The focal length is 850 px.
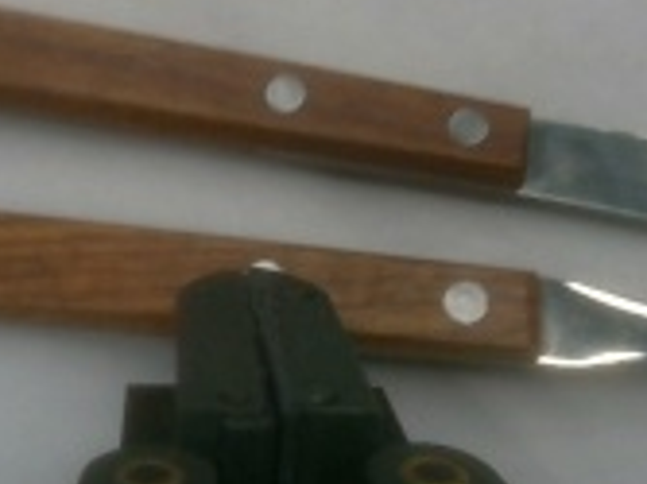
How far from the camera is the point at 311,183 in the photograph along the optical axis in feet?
0.441

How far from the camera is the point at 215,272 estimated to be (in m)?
0.111

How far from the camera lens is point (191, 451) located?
2.88 inches

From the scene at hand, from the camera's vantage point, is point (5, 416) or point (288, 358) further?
point (5, 416)

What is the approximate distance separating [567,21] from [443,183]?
37 millimetres

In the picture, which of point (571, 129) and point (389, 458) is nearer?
point (389, 458)

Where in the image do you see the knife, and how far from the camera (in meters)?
(222, 98), 0.125 meters

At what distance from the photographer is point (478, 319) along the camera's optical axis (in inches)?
4.66

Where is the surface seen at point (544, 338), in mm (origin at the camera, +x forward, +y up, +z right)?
(121, -13, 29)

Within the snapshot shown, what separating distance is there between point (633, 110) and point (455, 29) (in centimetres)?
3.1

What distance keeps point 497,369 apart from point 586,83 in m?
0.051

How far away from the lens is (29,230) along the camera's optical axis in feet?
0.371

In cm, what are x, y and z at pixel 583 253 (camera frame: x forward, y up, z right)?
(13.8, -0.2, 3.9)

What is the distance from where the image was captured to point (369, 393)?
7.8cm

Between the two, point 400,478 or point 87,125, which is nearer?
point 400,478

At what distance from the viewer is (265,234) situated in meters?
0.130

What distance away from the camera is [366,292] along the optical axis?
0.385 ft

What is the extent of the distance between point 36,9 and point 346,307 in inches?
2.86
